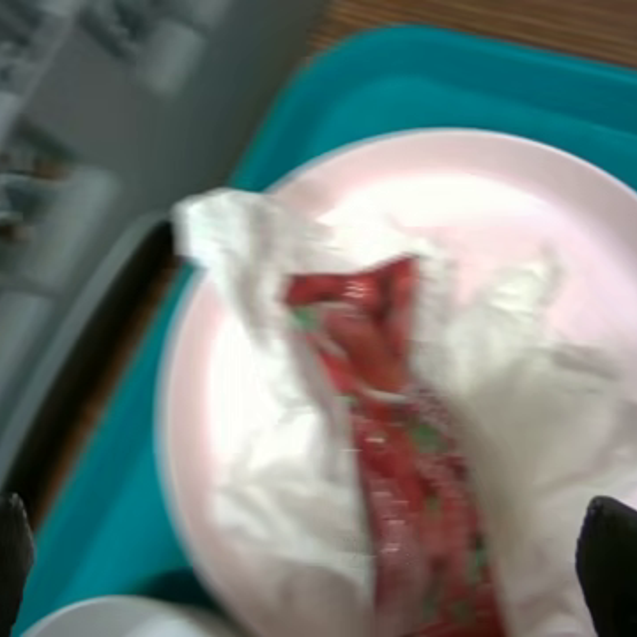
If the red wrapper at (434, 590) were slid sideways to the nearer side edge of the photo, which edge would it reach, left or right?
Right
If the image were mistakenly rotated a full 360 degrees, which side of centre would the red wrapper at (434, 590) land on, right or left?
Right
